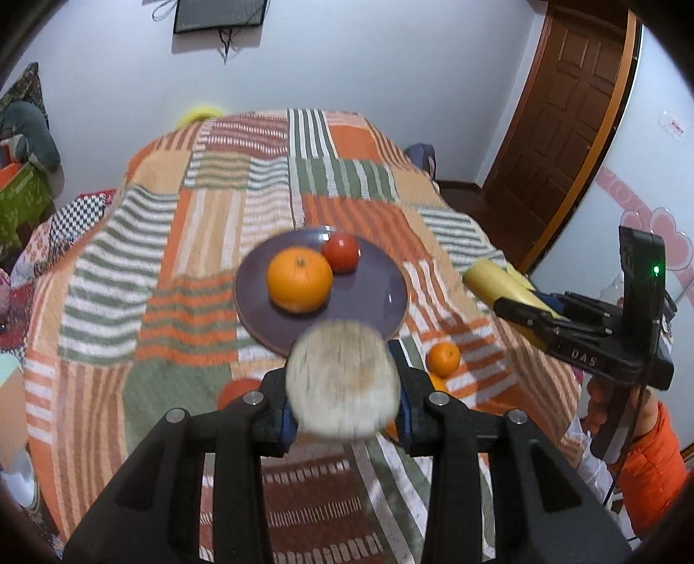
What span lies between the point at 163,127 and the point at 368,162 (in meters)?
1.11

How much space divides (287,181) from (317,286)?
0.873 feet

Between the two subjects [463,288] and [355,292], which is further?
[463,288]

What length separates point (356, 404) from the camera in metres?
0.07

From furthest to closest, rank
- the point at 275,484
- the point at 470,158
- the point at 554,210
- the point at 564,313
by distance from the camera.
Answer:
the point at 470,158
the point at 554,210
the point at 564,313
the point at 275,484

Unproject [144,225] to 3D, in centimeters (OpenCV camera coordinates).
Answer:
(-29.9, -7.9, 30.1)

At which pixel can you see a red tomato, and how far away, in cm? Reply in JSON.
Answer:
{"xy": [341, 252], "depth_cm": 30.7}

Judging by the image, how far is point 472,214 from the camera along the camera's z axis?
185.9cm

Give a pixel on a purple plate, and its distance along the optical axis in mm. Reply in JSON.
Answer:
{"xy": [378, 304], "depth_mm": 298}

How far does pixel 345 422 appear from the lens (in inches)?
2.76

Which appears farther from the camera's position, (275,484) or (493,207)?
(493,207)

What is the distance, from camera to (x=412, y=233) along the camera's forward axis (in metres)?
0.41

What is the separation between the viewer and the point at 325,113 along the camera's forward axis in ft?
2.15

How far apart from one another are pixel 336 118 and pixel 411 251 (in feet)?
1.66

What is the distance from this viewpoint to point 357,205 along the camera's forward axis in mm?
450

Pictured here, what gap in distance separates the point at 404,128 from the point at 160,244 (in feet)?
5.27

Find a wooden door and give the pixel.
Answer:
(560, 122)

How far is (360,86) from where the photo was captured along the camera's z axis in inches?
45.91

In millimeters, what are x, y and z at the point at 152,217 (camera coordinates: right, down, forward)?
(-298, -96, 318)

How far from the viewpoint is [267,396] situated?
0.254 ft
